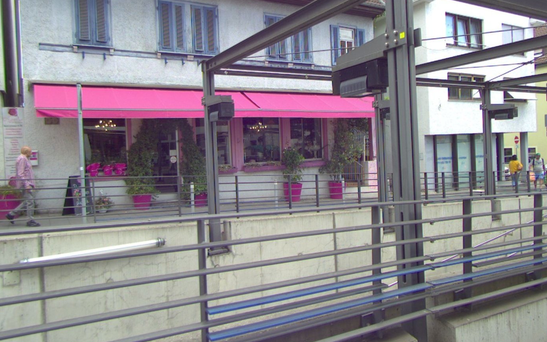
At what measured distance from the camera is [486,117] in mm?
7965

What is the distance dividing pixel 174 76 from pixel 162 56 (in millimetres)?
664

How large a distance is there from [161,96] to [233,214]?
3786 millimetres

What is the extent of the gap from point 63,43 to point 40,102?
89.4 inches

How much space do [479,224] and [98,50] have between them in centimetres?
1015

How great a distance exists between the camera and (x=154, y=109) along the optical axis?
10006 millimetres

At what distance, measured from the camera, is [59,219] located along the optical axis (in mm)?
8884

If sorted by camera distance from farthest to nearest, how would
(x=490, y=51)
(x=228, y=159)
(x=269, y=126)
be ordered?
(x=269, y=126) > (x=228, y=159) > (x=490, y=51)

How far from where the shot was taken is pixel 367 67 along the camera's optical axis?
7.73 ft

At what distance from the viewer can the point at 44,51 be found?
9796 mm

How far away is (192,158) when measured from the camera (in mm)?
11767

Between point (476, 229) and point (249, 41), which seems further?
point (476, 229)

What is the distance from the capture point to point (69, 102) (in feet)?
29.6

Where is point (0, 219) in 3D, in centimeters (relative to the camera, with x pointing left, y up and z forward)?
(593, -101, 825)

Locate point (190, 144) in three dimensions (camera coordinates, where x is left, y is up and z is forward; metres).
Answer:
(2.56, 0.78, 11.80)

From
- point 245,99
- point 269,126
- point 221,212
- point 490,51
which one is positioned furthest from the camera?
point 269,126

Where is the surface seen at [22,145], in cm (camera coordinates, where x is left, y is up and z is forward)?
(644, 63, 966)

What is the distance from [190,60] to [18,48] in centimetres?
461

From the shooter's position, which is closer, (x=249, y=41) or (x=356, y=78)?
(x=356, y=78)

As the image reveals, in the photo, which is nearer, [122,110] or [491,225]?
[491,225]

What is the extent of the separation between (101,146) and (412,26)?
16769 mm

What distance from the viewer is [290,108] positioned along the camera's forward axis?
1229cm

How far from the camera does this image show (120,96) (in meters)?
10.1
